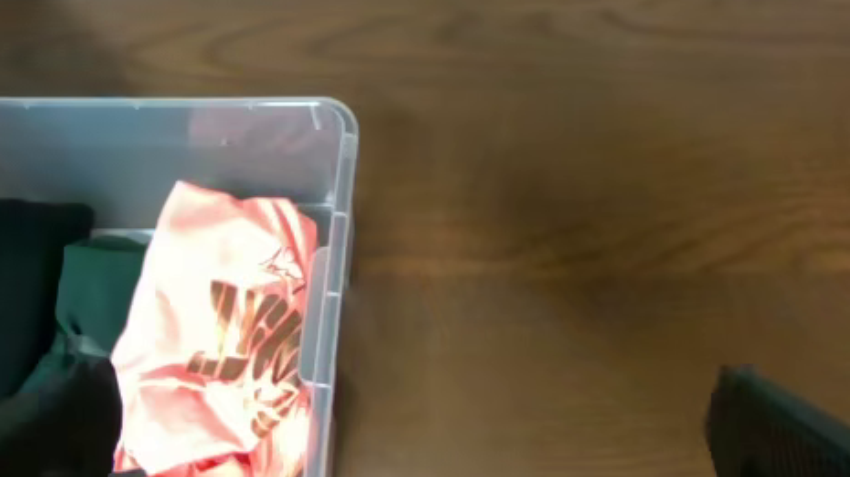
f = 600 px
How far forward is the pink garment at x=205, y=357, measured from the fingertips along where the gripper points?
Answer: 9.2 inches
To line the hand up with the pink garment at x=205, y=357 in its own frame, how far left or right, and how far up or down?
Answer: 5.4 inches left / 7.3 inches down
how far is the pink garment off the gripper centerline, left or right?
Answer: 5.4 inches left
